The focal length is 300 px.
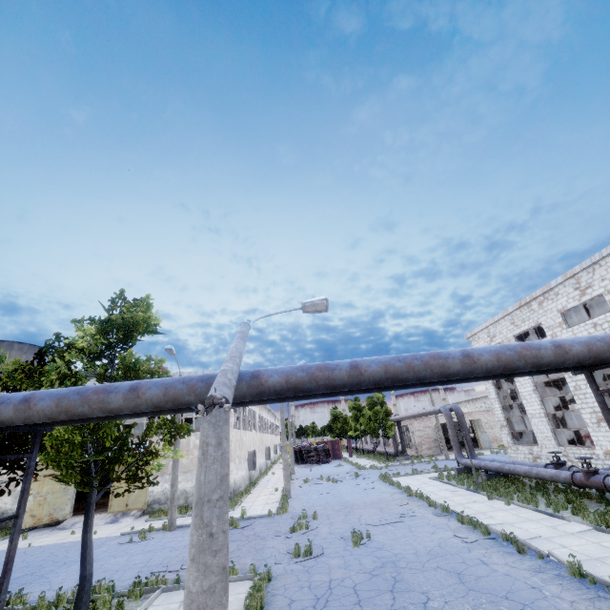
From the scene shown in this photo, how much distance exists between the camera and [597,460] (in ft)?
57.1

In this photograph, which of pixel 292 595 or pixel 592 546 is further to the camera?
pixel 592 546

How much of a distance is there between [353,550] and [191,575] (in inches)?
426

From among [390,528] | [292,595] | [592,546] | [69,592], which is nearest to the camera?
[292,595]

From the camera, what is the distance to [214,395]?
14.4ft

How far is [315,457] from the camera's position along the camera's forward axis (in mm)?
50625

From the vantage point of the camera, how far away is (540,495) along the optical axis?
15477 mm

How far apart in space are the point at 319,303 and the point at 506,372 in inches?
199

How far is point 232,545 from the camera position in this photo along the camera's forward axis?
13656mm

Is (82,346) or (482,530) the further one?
(482,530)

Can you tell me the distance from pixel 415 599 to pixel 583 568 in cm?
485

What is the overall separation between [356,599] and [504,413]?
2265cm

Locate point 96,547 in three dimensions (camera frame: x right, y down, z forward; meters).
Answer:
(-10.80, 12.58, 15.81)

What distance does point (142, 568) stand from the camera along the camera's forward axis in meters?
12.1

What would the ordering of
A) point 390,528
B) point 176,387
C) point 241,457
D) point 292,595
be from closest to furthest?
point 176,387 → point 292,595 → point 390,528 → point 241,457

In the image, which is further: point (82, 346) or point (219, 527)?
point (82, 346)

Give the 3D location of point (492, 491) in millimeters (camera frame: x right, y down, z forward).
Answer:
(11005, 10949, 17922)

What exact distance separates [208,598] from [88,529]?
28.2 feet

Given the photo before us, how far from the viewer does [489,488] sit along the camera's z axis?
1756 centimetres

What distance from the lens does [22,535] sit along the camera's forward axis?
19453 mm

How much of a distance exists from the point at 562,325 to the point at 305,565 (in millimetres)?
19507

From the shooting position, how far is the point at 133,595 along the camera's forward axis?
980 cm

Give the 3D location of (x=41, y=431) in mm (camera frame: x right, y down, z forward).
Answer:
(-5569, 2669, 6445)
